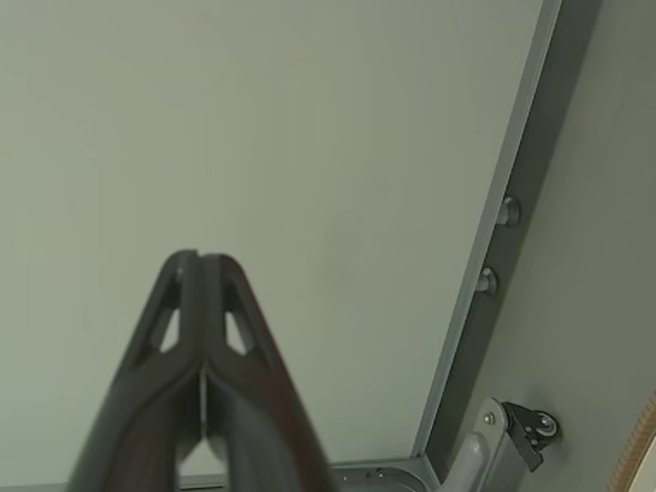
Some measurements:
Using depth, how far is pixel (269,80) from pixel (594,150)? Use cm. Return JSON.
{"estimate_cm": 34.6}

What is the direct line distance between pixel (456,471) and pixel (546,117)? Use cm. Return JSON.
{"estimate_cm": 43.4}

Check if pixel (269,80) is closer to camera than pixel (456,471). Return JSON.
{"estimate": true}

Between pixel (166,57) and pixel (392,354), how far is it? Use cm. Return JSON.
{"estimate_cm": 48.7}

